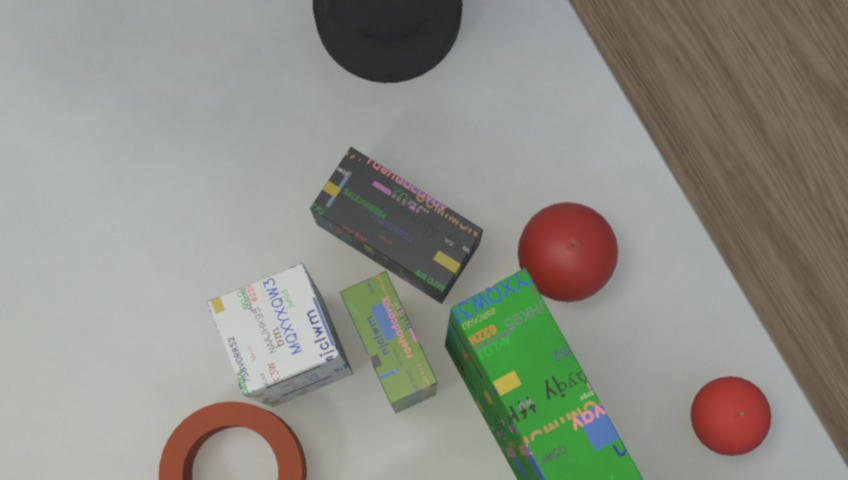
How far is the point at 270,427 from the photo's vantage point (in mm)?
1107

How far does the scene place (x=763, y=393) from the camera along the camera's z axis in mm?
1125

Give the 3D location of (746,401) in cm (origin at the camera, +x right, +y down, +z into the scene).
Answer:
(25.5, 12.8, 110.1)

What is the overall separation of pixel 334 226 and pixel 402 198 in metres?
0.060

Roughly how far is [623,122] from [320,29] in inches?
10.68

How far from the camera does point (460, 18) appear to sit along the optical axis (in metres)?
1.180

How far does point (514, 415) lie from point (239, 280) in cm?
37.6

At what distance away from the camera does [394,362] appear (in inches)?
38.95

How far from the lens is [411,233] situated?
110.2 cm

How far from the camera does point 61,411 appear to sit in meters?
1.157

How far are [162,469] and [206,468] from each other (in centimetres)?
5.5

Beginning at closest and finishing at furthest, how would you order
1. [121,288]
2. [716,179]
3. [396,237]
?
1. [396,237]
2. [121,288]
3. [716,179]

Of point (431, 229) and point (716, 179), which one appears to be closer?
point (431, 229)

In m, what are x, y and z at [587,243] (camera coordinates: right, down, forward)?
(0.130, 0.003, 1.105)

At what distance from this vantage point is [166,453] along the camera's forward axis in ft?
3.623

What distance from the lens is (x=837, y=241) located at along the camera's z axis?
1909 mm

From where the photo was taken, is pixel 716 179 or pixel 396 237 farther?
pixel 716 179
